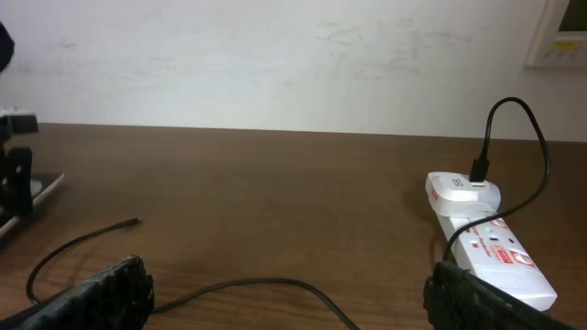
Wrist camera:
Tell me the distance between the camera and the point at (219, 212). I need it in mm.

396

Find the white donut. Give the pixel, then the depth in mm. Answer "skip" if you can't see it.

skip

